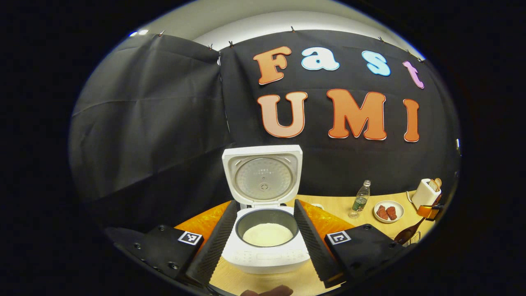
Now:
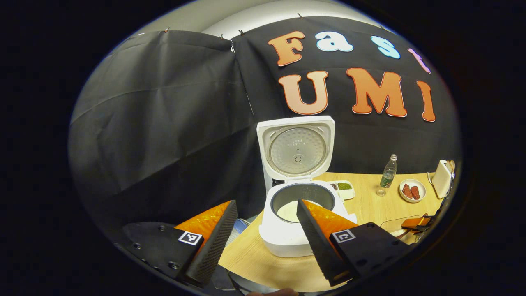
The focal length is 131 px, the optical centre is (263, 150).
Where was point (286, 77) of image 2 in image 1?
[265, 97]
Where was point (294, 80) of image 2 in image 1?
[273, 100]
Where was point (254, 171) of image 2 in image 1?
[226, 192]
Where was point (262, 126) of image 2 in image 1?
[228, 155]
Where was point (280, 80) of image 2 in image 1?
[259, 100]
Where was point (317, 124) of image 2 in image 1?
[283, 155]
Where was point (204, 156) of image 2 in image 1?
[176, 174]
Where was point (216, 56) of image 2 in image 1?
[200, 69]
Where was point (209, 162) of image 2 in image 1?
[181, 180]
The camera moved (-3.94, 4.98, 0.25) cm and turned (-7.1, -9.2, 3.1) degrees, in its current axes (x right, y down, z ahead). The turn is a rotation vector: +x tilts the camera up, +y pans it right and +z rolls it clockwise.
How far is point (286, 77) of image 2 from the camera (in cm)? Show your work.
In image 1: (265, 97)
Lens distortion: too large to triangulate
Depth: about 76.1 cm
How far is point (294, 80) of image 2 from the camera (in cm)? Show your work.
In image 1: (273, 100)
Lens distortion: too large to triangulate
Depth: about 73.7 cm
